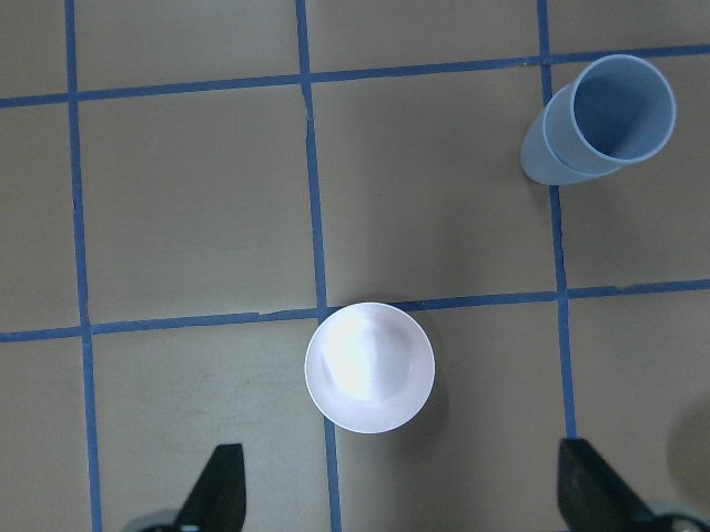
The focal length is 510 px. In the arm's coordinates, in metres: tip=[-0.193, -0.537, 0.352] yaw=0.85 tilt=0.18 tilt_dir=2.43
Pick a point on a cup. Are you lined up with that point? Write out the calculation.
Cup: pixel (607, 121)
Going straight down, the gripper lands at: (375, 350)
Error right in the image ≈ 0.202 m
Error up in the image ≈ 0.199 m
Image right, in the arm's axes = (cos(yaw), sin(yaw)) = (cos(0.85), sin(0.85)) = (0.660, 0.751)
Image up, in the arm's axes = (-sin(yaw), cos(yaw)) = (-0.751, 0.660)
Move = error right · image right + error up · image up = 0.202 · (0.660, 0.751) + 0.199 · (-0.751, 0.660) = (-0.016, 0.283) m
New position = tip + move = (-0.193, -0.537) + (-0.016, 0.283) = (-0.209, -0.254) m
Length of the move = √((-0.016)² + 0.283²) = 0.283 m
Lined up (within 0.02 m)? 0.283 ≥ 0.02, so no
